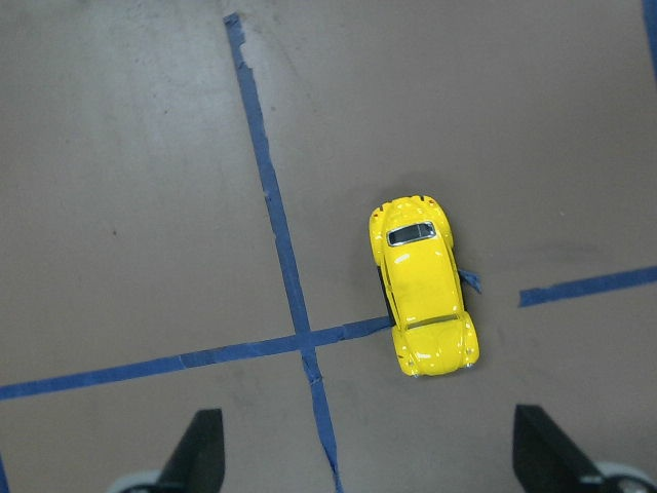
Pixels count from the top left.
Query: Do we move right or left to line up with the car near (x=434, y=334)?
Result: right
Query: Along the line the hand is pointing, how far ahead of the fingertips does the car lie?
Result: 11.3 centimeters
